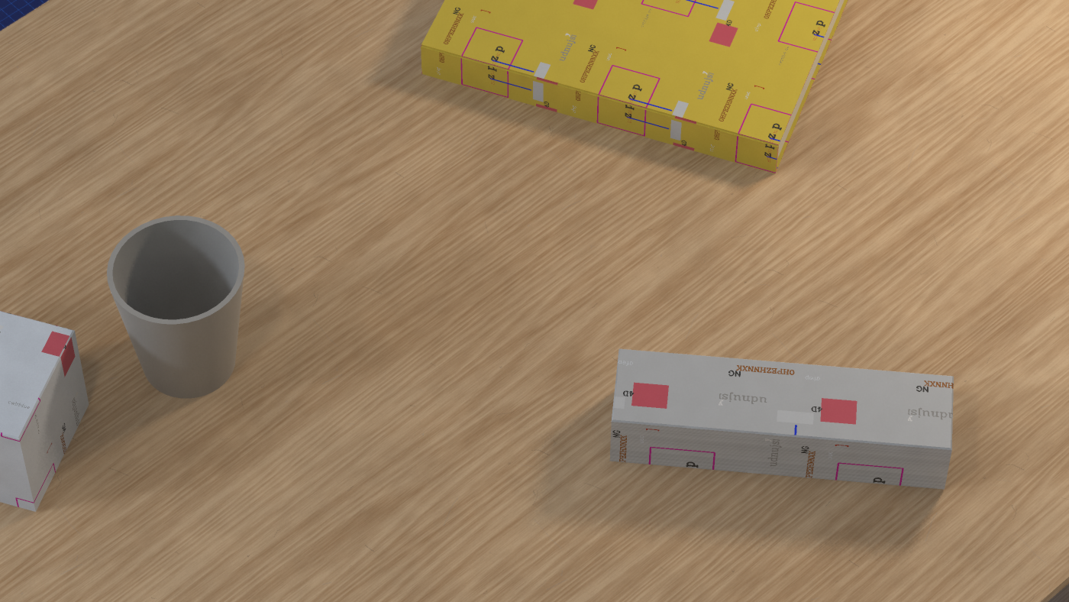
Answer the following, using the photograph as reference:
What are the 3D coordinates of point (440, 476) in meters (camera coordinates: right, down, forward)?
(-0.050, 0.094, 1.665)

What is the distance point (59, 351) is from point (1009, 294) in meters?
0.53

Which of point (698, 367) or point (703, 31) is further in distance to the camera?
point (703, 31)

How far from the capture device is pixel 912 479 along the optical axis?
1.66 meters

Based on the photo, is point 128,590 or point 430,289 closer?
point 128,590

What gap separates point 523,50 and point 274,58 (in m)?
0.15

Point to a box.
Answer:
(782, 419)

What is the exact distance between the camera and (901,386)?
1.65 metres

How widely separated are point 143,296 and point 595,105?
0.961 ft

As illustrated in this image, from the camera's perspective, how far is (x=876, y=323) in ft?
5.67

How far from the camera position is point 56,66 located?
1.84 meters

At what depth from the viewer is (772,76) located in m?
1.80

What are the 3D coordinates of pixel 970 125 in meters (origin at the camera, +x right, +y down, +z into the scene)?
(0.254, -0.102, 1.814)

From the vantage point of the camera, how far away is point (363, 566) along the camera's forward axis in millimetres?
1631

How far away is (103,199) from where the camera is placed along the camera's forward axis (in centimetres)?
177.9

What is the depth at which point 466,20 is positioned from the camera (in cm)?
182.9

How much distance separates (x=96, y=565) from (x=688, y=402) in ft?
1.06

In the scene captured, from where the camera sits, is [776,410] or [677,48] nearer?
[776,410]
